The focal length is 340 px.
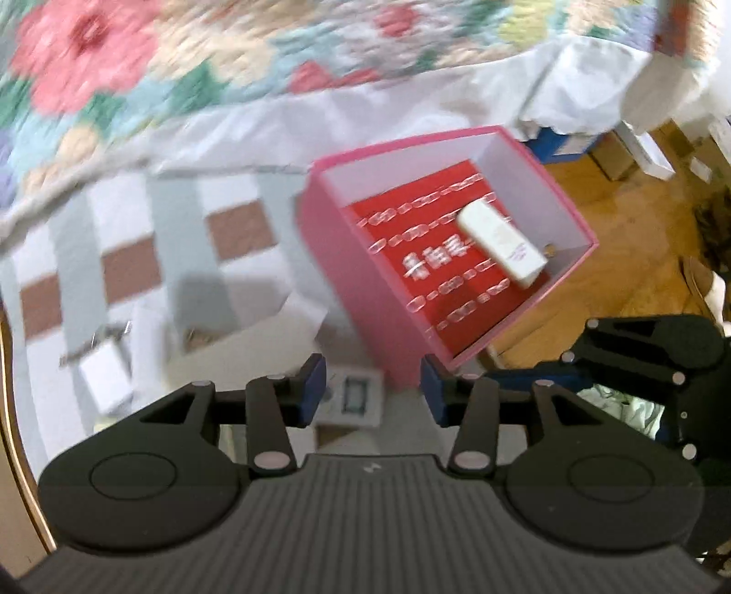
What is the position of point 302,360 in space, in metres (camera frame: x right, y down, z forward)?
(-0.055, 0.066, 0.276)

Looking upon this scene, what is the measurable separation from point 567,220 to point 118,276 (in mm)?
537

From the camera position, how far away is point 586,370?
5.59 inches

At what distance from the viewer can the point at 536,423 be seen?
0.246ft

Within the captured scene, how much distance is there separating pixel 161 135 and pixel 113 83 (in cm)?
8.3

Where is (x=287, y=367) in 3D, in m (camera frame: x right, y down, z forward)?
(-0.067, 0.071, 0.272)

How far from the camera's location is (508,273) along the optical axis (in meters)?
0.38

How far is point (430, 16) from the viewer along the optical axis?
252 millimetres

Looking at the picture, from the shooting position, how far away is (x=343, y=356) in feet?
1.08

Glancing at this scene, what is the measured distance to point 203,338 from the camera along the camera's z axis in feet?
0.97

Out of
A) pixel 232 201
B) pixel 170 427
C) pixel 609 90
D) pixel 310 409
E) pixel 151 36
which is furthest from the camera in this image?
pixel 609 90

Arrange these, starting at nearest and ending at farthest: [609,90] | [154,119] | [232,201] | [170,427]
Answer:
[170,427], [154,119], [232,201], [609,90]

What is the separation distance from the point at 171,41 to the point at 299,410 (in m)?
0.34

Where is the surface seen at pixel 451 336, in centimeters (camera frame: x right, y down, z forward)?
(8.4, 5.5, 33.7)

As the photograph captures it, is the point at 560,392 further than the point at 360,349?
No

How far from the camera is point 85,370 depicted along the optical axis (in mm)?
225

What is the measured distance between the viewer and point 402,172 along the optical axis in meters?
0.38

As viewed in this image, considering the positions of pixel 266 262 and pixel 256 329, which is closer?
pixel 256 329

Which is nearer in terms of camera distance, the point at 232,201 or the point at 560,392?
the point at 560,392

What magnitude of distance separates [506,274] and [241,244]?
12.03 inches

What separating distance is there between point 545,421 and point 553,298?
44.0 cm

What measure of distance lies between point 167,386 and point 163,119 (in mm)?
261

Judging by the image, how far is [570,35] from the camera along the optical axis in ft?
1.32
